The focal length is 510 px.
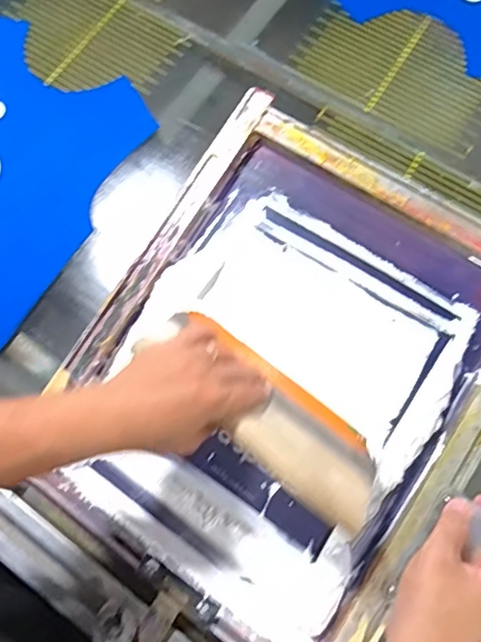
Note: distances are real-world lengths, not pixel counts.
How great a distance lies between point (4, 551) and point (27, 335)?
0.227 meters

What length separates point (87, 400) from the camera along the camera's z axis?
39.4 centimetres

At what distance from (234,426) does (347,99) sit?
0.491 m

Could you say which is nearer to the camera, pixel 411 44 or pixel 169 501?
pixel 169 501

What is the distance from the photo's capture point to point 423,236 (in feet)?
1.821

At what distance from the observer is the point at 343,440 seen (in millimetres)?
515

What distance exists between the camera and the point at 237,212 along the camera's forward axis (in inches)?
22.75

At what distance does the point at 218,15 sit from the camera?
29.02 inches

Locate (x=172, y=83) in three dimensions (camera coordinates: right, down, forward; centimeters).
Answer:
(-9.8, -34.6, 70.1)

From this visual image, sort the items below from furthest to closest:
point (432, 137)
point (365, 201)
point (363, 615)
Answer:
point (432, 137), point (365, 201), point (363, 615)

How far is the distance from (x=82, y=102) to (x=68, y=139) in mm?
57

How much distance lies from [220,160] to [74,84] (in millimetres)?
294

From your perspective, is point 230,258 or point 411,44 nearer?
point 230,258

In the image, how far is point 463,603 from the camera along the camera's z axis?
16.47 inches

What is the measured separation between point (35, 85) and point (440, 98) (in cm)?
57.5

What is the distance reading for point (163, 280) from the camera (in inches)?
22.38

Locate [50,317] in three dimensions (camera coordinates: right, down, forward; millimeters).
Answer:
(-231, -7, 612)

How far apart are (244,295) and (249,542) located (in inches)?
9.89

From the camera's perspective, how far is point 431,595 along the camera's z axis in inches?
16.46

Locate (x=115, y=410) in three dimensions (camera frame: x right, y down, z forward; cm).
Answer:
(-9.7, 6.7, 40.0)

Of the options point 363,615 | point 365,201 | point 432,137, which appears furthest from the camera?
point 432,137

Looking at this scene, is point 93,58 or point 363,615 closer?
point 363,615

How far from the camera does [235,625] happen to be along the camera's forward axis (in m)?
0.515
